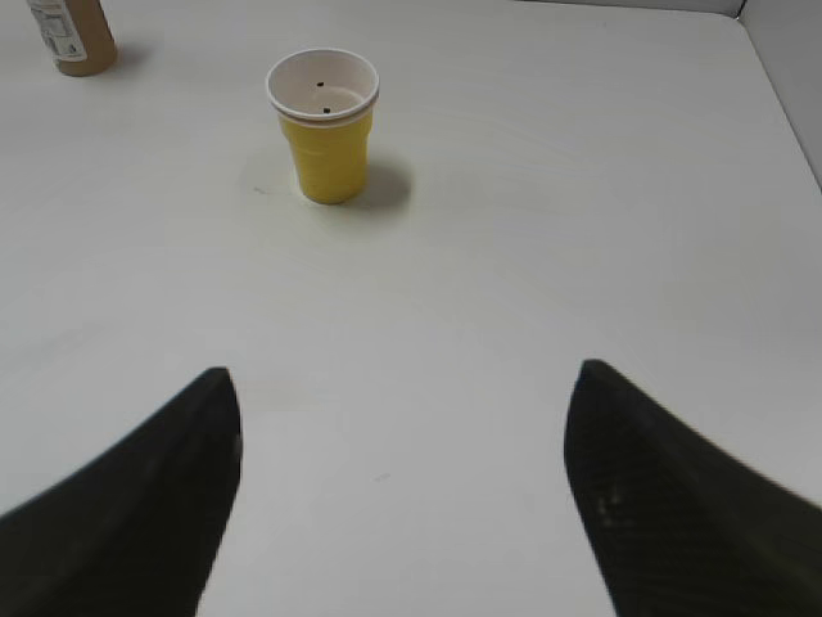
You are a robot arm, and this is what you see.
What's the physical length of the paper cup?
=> 9.8 centimetres.
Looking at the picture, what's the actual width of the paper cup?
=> 5.8 centimetres, roughly.
